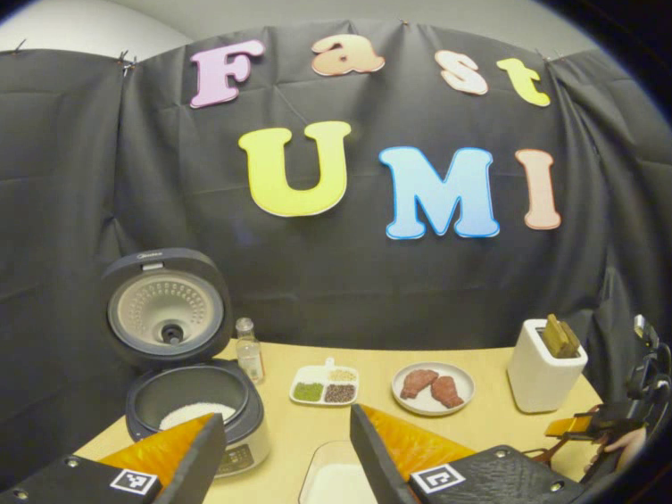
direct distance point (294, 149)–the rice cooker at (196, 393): 828mm
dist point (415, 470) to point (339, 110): 977mm
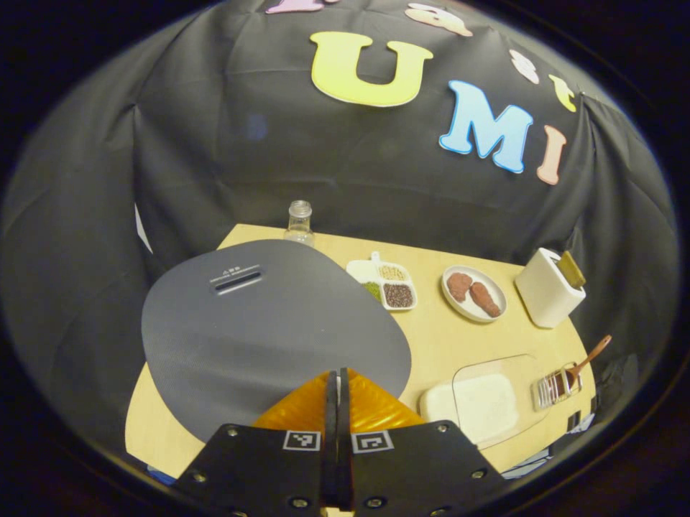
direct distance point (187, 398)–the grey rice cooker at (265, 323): 111mm
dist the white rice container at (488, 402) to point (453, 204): 682mm
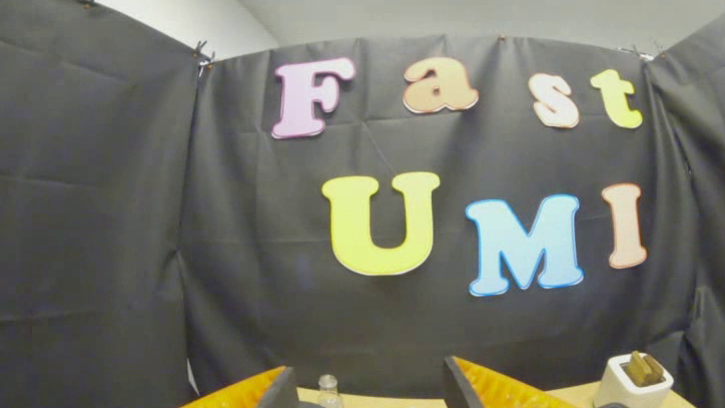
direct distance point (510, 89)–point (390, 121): 449mm
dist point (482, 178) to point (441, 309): 472mm
